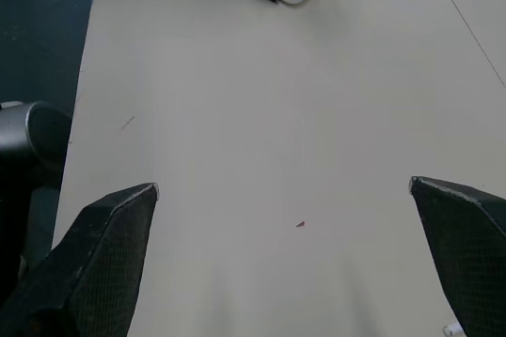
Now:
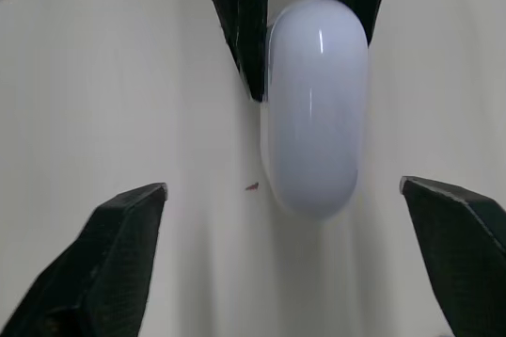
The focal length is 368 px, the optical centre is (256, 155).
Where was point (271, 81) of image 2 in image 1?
moved
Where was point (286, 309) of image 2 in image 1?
[349, 310]
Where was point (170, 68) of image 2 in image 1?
[236, 153]
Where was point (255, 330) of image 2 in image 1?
[329, 330]
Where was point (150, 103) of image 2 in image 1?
[226, 176]
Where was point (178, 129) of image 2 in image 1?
[247, 191]
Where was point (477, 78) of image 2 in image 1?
[443, 134]
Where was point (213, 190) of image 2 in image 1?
[279, 229]
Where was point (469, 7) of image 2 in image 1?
[424, 92]
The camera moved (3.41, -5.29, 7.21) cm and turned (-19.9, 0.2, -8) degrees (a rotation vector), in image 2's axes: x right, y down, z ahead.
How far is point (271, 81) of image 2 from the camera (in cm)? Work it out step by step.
In image 1: it moved, so can't triangulate
Depth ≈ 8.8 cm
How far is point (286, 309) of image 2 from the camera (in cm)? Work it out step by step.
In image 1: (349, 310)
Lens distortion: small
With the camera's turn undone = (349, 310) rotated by (19.9, -0.2, 8) degrees = (328, 184)
Disparity in y = 184 − 309 = -125 px
Pixels from centre = 184 − 155 = 29 px
Depth = (focal length × move down − pixels from centre × move ahead) / disparity = (368 × (-5.29) − 29 × 7.21) / (-125) = (-1946.72 − 209.09) / (-125) = -2155.81 / (-125) = 17.2 cm
